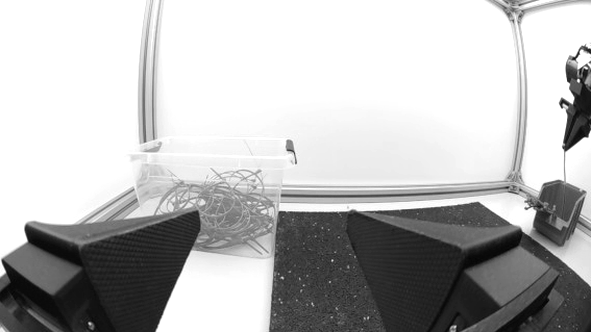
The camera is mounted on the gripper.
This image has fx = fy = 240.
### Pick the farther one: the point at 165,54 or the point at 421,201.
The point at 421,201 is further.

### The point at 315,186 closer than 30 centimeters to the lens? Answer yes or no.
No

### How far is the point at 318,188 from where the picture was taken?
61.5 centimeters, roughly.

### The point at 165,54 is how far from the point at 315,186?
My estimate is 56.1 centimeters.

